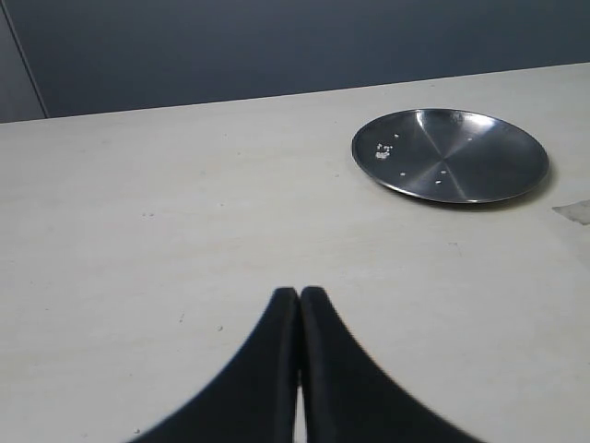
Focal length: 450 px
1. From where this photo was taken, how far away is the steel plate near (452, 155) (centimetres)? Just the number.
49.7
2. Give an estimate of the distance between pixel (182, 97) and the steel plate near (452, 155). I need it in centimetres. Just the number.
51.4
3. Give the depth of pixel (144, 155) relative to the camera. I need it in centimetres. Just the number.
53.3
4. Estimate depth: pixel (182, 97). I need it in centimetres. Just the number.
82.1
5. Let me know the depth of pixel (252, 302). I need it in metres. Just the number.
0.343
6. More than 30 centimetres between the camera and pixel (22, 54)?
Yes.
